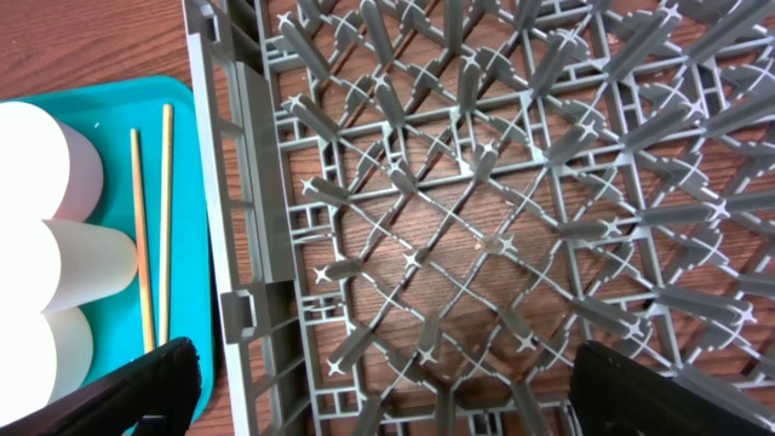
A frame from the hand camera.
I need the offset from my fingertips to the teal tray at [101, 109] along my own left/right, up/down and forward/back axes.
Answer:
left: 0.271 m, then up: 0.010 m, then forward: 0.304 m
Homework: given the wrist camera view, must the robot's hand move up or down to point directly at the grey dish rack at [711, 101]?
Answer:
up
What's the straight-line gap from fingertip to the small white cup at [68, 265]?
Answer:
0.281 m
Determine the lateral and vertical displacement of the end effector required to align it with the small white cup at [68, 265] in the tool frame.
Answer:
left: 0.221 m, then down: 0.072 m
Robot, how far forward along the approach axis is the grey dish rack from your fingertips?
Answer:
0.207 m
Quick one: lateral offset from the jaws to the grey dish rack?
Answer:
right: 0.224 m
